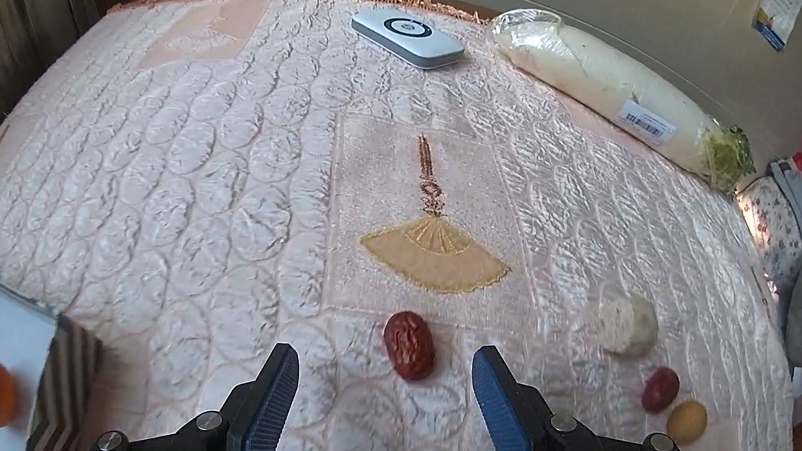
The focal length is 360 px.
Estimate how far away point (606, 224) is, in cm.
20.9
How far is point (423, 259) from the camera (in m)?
0.17
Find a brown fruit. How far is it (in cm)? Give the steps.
Position in the image: (409, 343)
Endpoints: (399, 312), (420, 378)
Apparent span = sqrt((420 - 399)^2 + (378 - 312)^2) = 69 px
Physical span: about 2.8 cm
Distance = focal length * physical span / apparent span = 360 * 2.8 / 69 = 14.6 cm
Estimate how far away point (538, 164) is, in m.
0.22
